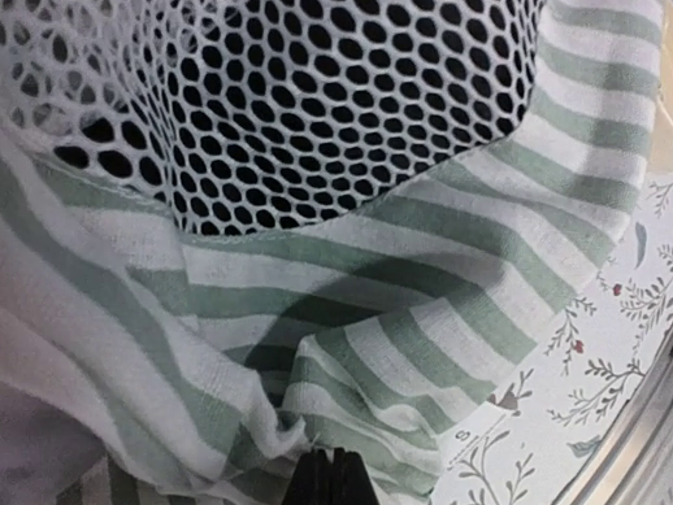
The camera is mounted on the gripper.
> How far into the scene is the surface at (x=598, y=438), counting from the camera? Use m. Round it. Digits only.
0.20
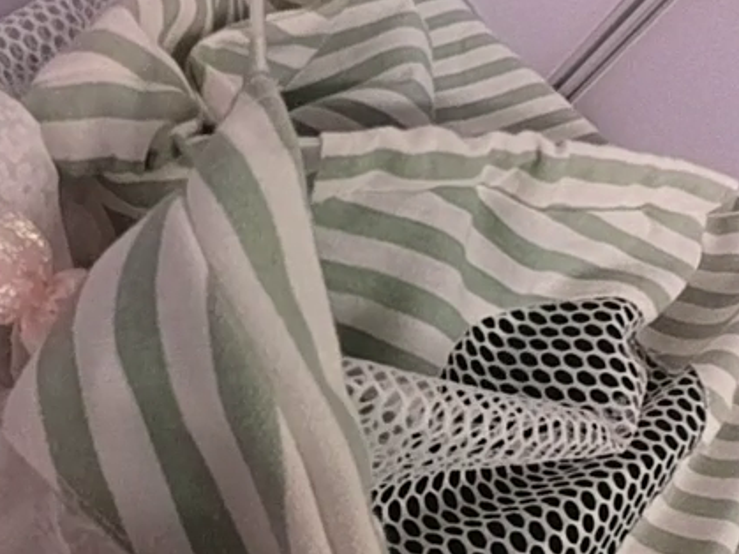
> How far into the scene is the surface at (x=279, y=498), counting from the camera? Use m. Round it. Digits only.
0.09
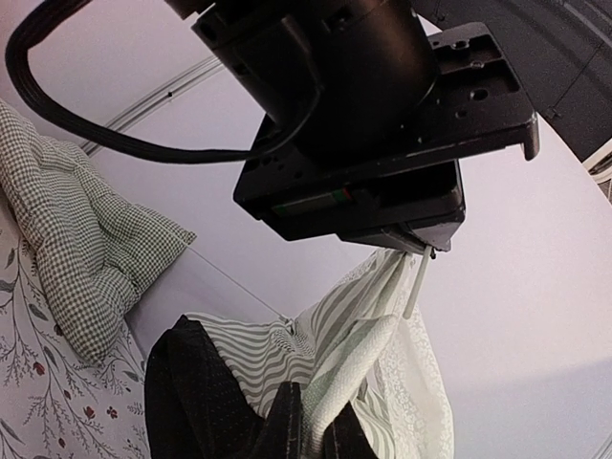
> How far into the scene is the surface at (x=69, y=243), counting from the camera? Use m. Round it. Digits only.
0.31
